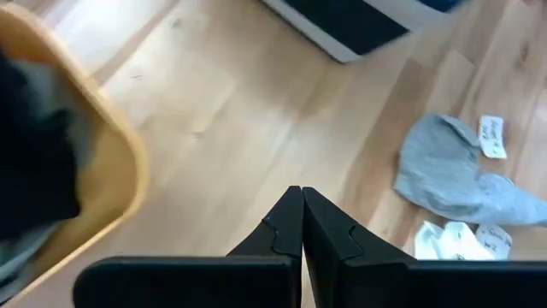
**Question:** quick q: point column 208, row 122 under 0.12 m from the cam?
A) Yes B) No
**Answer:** B

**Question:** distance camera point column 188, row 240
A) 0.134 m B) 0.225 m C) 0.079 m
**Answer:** B

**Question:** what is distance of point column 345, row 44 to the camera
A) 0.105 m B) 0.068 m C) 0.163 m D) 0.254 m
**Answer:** D

